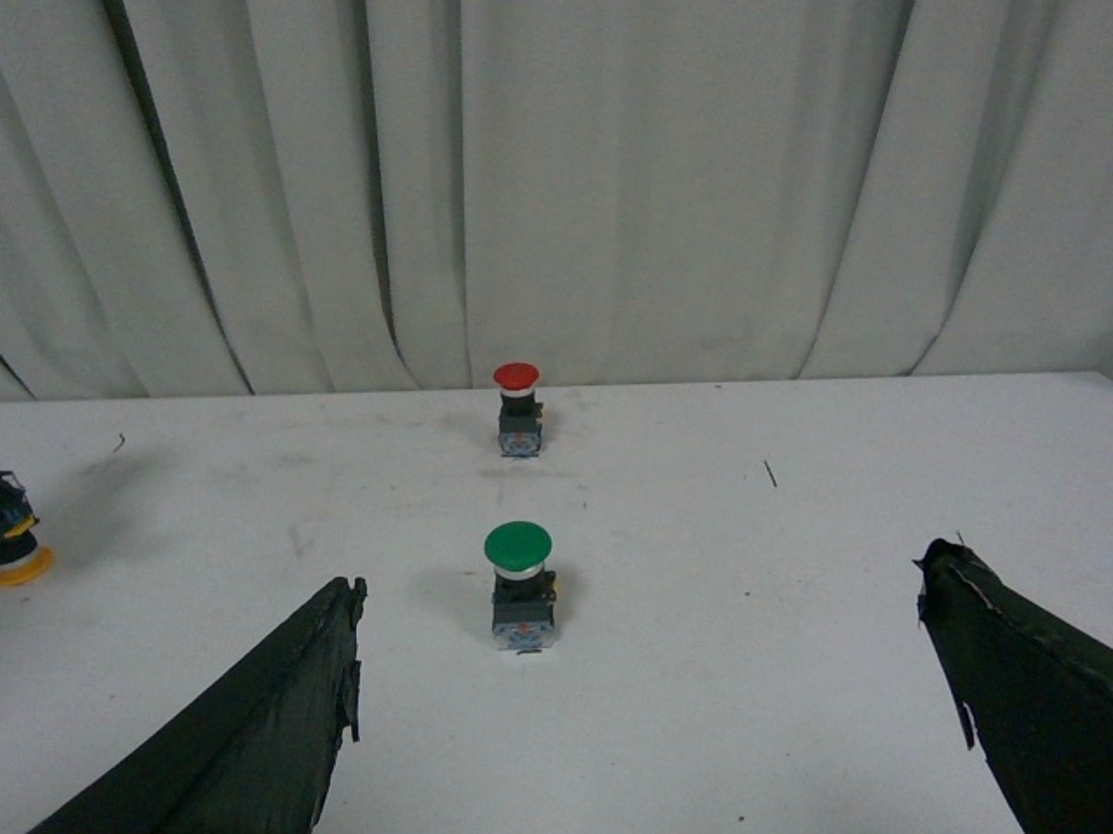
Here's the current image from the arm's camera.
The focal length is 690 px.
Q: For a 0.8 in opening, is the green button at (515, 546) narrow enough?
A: No.
